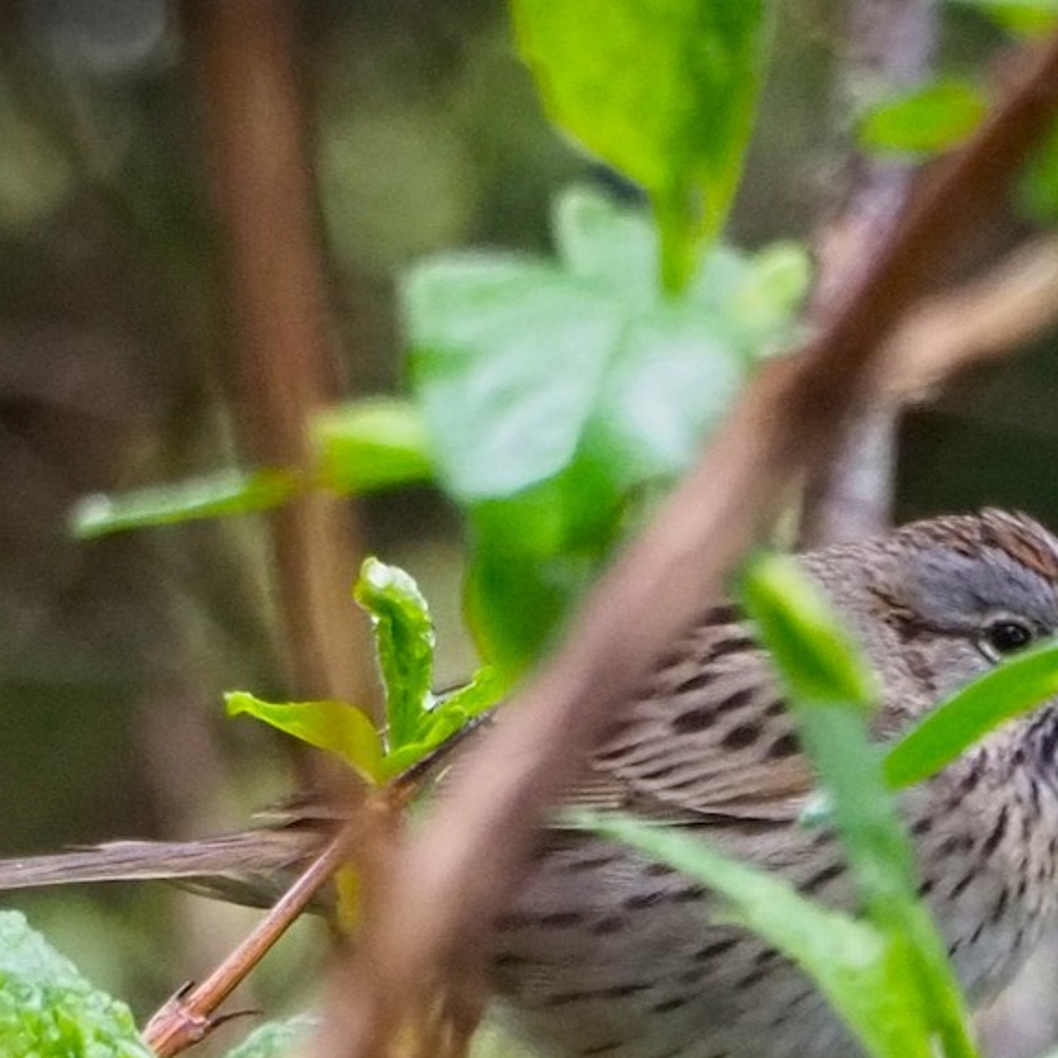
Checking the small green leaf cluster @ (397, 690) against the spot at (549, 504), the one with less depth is the spot at (549, 504).
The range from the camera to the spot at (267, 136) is 335 millimeters.
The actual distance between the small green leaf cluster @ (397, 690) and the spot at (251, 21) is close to 149 millimeters.
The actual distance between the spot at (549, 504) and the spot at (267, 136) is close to 39 millimeters.
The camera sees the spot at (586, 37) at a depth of 354 millimeters.
